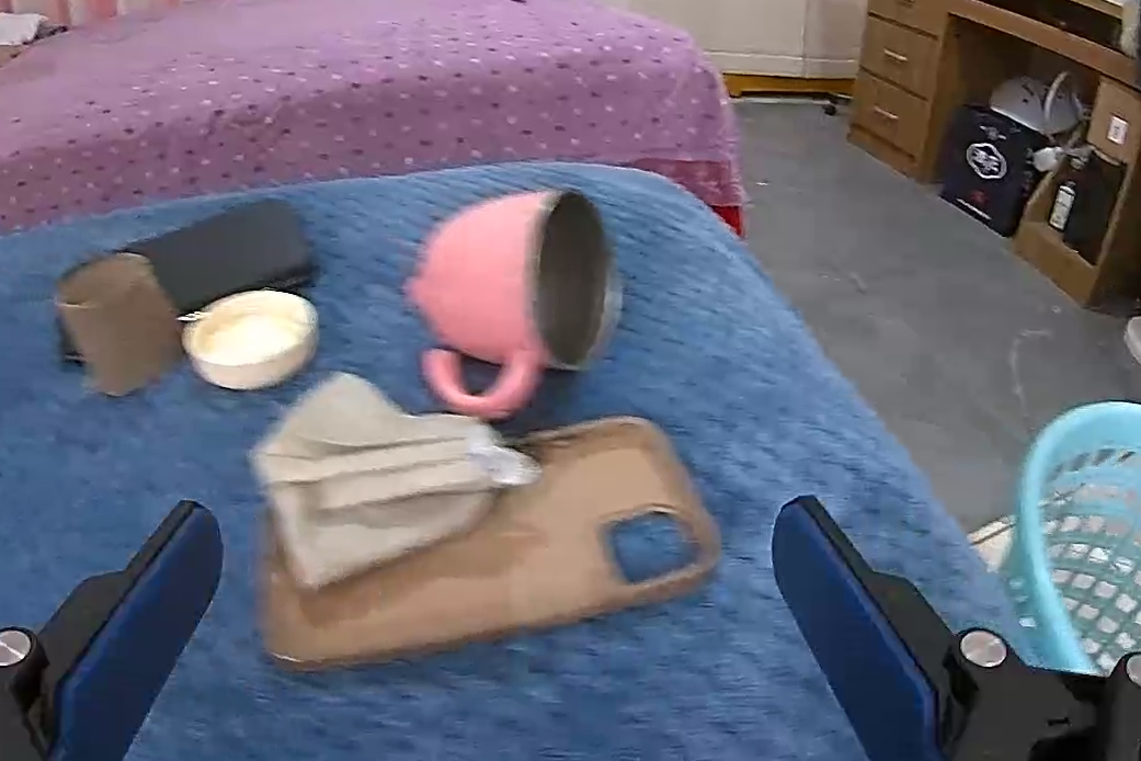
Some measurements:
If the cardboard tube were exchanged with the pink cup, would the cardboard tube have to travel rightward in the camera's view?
yes

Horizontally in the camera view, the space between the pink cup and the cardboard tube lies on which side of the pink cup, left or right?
left

